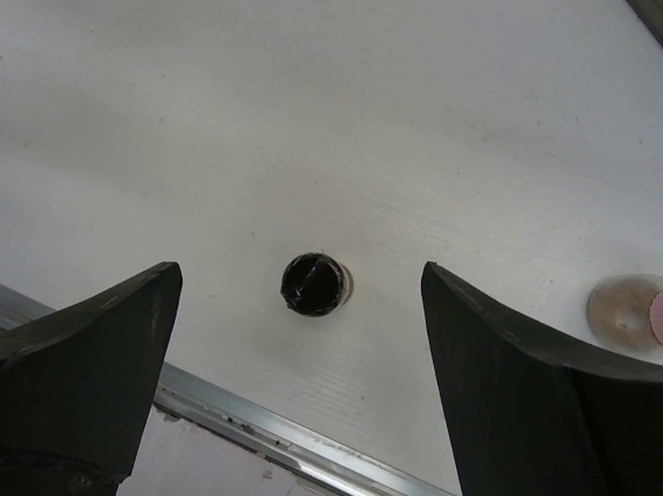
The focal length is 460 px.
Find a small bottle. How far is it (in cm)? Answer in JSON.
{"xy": [637, 311], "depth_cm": 35.0}
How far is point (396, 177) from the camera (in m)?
0.398
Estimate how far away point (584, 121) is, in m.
0.384
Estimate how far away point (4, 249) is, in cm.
43.6
